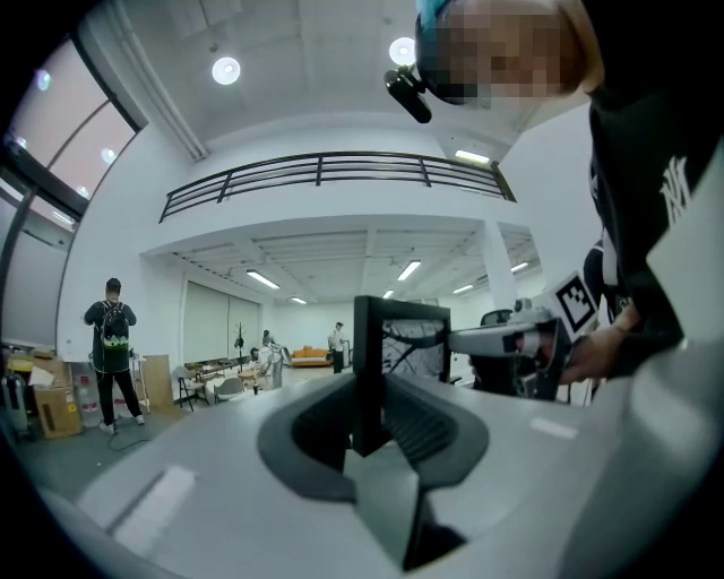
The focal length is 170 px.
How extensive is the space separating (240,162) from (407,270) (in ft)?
12.501

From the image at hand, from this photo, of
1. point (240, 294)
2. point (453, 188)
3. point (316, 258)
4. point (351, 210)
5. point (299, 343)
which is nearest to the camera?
point (351, 210)

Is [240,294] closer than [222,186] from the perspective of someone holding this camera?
No

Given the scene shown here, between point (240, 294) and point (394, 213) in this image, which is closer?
point (394, 213)

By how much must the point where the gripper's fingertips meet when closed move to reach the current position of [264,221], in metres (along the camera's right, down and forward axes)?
(-1.145, -0.810, 1.532)

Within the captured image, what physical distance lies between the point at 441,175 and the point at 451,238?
3.640ft

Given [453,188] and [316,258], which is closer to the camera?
[453,188]

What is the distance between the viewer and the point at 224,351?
371.2 cm

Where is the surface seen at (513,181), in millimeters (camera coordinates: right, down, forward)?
(2453, -1825, 2059)

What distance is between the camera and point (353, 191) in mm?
1793

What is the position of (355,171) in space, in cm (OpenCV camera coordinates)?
(-16.0, -163.7, 208.1)

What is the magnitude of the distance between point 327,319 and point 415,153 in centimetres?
605.3

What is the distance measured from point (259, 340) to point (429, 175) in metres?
6.842

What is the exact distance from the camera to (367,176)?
205.9cm

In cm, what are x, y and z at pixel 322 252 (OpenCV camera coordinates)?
(-82.2, -68.4, 306.9)

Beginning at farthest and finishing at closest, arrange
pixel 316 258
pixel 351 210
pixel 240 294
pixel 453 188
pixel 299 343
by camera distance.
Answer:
1. pixel 299 343
2. pixel 240 294
3. pixel 316 258
4. pixel 453 188
5. pixel 351 210

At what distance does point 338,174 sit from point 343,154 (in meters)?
0.405

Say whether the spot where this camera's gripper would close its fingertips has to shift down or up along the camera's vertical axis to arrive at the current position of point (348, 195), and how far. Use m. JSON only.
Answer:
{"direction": "up", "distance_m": 1.123}

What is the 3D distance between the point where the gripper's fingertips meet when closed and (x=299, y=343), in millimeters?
7059

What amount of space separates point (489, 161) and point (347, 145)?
3.888m

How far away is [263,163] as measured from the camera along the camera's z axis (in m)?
1.996

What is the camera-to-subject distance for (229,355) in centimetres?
386.5

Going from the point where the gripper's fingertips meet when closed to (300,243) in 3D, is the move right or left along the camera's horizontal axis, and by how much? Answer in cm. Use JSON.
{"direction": "left", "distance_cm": 111.7}

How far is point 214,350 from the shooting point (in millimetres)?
3340

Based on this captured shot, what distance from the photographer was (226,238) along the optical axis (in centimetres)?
176.2

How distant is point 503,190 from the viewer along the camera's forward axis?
234.6 cm

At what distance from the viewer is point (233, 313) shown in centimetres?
427.4
